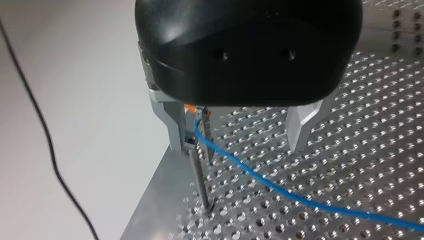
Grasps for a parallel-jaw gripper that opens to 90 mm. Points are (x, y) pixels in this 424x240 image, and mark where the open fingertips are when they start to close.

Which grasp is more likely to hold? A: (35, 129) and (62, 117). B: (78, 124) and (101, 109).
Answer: A

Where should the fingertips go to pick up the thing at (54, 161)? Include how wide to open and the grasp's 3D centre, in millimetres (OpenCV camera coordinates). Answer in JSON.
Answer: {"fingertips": [[44, 141], [64, 130]], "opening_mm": 29, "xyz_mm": [-218, 9, 414]}

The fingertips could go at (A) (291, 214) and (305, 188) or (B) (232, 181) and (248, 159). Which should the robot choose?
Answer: A

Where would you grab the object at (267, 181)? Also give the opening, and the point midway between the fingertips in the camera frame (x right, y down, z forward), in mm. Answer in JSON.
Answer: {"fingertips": [[285, 209], [295, 186]], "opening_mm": 28, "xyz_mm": [79, 73, 323]}

